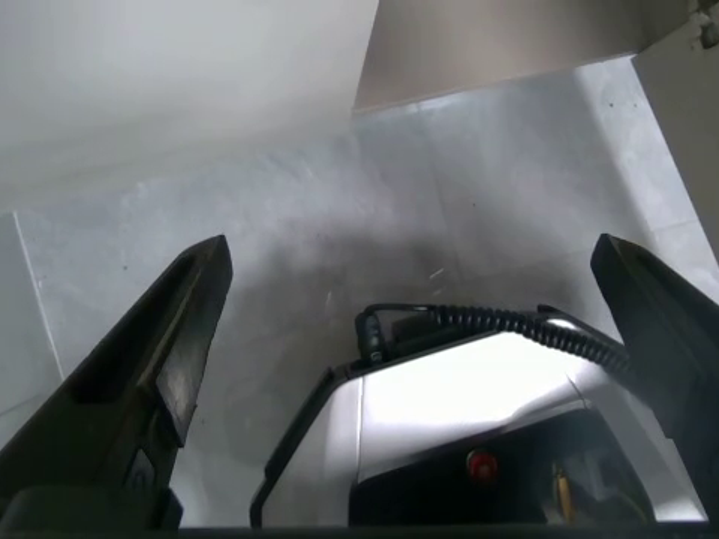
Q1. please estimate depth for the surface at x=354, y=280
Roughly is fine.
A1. About 71 centimeters.

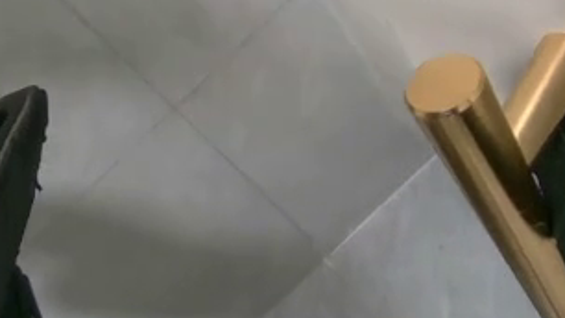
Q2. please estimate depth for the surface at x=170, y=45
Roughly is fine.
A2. About 59 centimeters.

